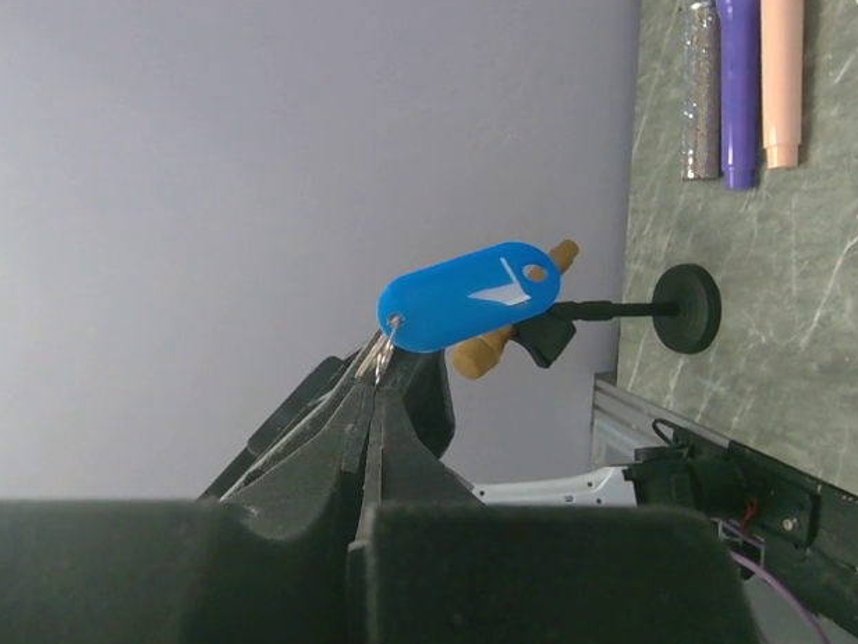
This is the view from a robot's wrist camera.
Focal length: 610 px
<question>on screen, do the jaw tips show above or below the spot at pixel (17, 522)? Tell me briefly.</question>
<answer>The jaw tips appear above the spot at pixel (17, 522) in the picture.</answer>
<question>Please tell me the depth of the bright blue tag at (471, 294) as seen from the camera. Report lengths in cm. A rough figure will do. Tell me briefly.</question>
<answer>Approximately 16 cm.</answer>
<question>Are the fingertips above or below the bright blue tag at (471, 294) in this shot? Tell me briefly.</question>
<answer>The fingertips appear below the bright blue tag at (471, 294) in the shot.</answer>
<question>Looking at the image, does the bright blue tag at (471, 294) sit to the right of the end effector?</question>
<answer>yes</answer>
